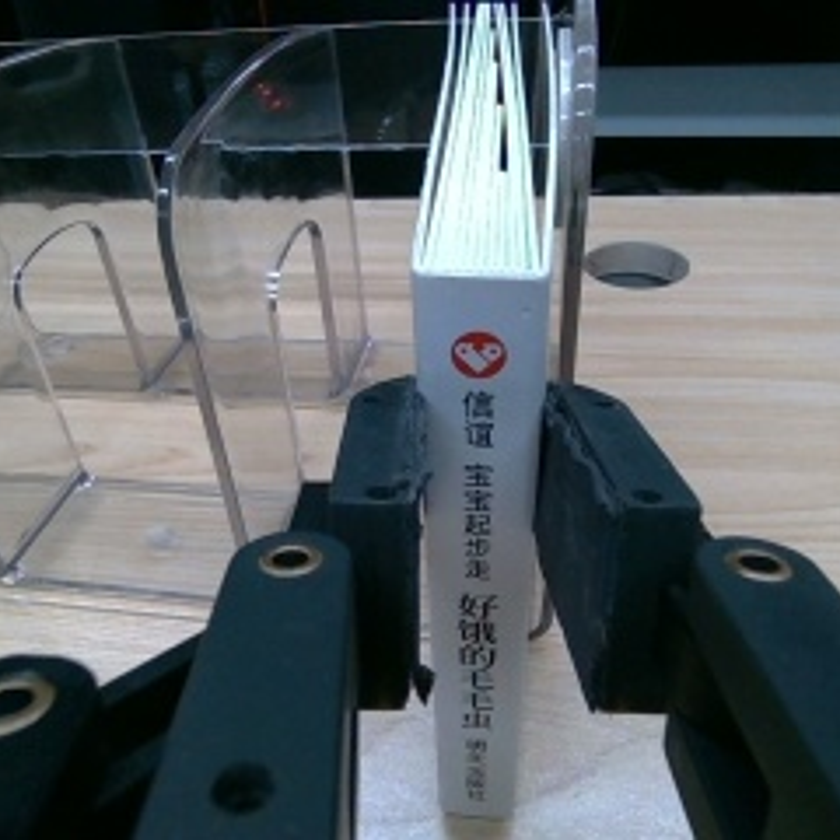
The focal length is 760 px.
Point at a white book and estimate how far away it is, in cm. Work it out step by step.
Position in the image: (488, 467)
Opposite edges: (430, 408), (542, 412)
Span in pixels = √((542 − 430)² + (412 − 408)²) = 112 px
Actual span ≈ 1.4 cm
Distance = focal length × actual span / span in pixels = 760 × 1.4 / 112 = 9.5 cm
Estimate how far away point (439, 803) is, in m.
0.169
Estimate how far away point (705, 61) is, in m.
1.694
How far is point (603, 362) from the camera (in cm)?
30.2
